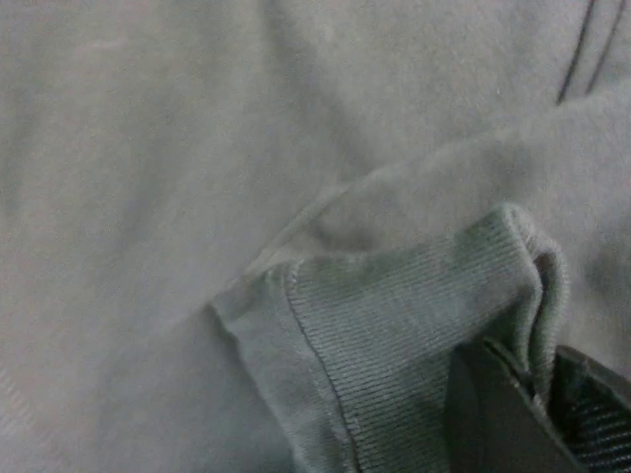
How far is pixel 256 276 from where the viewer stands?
16.4cm

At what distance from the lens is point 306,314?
13.9 cm

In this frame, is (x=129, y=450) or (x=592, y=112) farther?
(x=129, y=450)

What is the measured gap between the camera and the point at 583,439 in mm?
94

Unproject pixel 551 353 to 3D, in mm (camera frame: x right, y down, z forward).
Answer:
(43, 22, 112)

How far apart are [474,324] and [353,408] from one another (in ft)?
0.109

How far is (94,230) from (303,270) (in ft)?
0.218

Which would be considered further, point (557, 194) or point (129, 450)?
point (129, 450)

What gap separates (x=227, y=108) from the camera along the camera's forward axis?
162 mm

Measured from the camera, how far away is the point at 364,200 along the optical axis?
0.523 ft

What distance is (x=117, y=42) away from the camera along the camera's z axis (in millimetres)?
161

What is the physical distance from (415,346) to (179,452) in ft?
0.300

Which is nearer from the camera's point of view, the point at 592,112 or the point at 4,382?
the point at 592,112

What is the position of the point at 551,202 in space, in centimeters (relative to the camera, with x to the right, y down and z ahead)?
(6.1, -0.9, 15.7)

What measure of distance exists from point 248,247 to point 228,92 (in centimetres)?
4.3

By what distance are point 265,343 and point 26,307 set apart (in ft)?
0.253

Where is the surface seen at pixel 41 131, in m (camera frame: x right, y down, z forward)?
(-0.078, -0.030, 0.166)

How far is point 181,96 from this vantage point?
16.2 cm

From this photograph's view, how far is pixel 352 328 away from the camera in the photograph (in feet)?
0.439

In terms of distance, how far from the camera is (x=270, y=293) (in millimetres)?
146

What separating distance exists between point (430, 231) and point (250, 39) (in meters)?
0.070
